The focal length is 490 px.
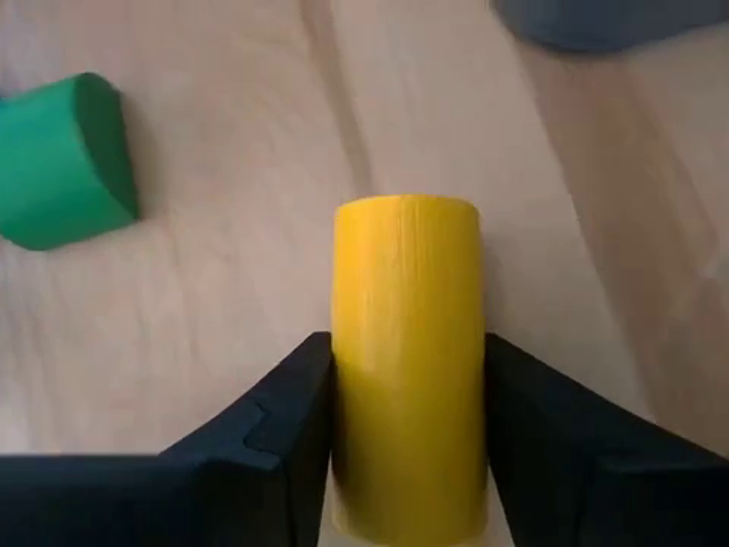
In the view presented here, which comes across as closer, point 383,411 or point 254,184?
point 383,411

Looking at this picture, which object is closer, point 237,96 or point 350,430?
point 350,430

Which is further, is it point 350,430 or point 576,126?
point 576,126

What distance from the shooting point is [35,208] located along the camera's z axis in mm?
108

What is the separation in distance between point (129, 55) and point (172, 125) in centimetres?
2.4

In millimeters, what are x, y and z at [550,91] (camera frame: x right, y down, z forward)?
(44, -43, 116)

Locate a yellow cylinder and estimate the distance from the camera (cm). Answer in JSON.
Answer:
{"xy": [406, 350], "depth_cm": 8.4}

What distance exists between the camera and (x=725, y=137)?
0.111 meters

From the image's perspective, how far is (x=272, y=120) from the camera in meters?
0.122

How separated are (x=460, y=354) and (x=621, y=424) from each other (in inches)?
1.08

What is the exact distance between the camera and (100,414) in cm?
11.5

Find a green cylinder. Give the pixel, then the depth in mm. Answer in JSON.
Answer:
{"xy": [49, 160], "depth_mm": 104}

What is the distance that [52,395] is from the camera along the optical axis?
0.117 meters

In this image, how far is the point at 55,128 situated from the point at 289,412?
0.269ft

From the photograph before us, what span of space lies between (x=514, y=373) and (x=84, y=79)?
0.369ft

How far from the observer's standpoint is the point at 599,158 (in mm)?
113

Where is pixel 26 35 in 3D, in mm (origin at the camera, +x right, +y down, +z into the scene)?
(-92, -65, 132)

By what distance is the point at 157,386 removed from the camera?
11.5 centimetres

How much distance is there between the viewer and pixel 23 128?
104mm
